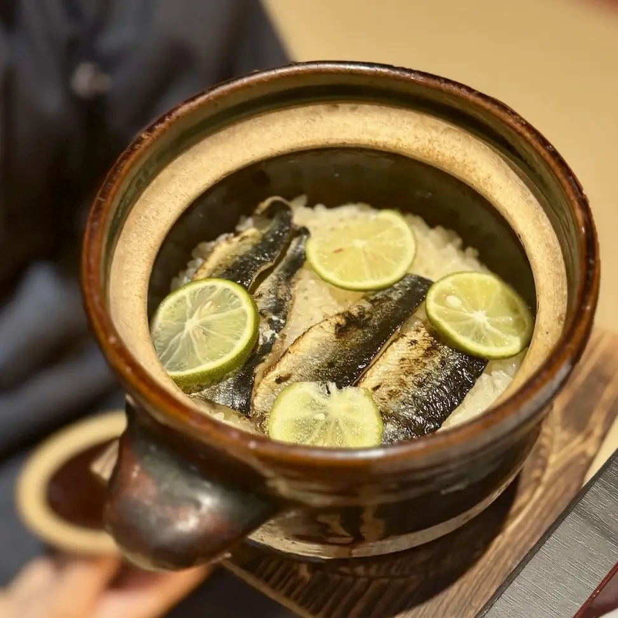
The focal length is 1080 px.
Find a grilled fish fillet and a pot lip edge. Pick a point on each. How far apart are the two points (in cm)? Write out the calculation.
Grilled fish fillet: pixel (343, 342), depth ~ 43.3 cm
Pot lip edge: pixel (383, 454), depth ~ 33.2 cm
Gap across the image ~ 3.2 cm
Depth gap = 43.3 - 33.2 = 10.1 cm
Total distance = sqrt(gap across the image**2 + depth gap**2) = sqrt(3.2**2 + 10.1**2) = 10.6 cm
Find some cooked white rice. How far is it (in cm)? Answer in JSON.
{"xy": [337, 300], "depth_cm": 46.1}
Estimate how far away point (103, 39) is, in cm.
59.6
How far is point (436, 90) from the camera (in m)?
0.411
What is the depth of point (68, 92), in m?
0.595
